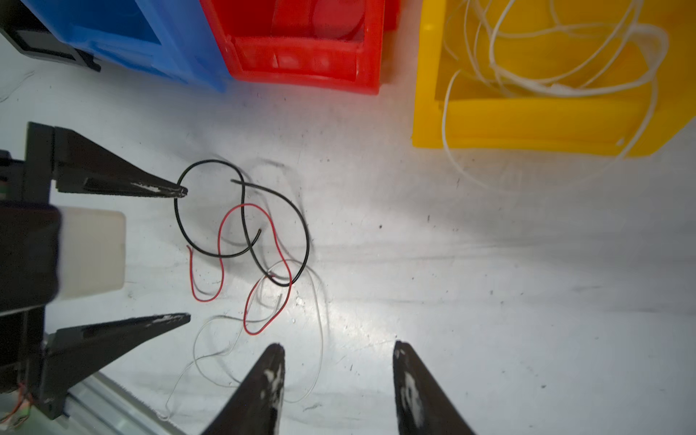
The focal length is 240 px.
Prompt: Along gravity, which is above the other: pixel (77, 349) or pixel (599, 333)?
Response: pixel (77, 349)

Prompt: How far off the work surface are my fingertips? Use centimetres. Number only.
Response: 10.8

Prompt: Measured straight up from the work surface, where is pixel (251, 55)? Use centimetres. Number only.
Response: 4.0

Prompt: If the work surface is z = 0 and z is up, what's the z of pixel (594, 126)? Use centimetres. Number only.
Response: 3.8

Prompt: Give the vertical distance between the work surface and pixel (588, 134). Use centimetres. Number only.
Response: 3.4

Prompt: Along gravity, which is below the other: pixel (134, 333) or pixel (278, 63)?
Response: pixel (278, 63)

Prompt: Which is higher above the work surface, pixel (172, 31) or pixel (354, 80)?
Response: pixel (172, 31)

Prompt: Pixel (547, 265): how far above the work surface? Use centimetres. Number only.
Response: 0.0

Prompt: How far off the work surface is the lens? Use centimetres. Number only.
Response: 19.7

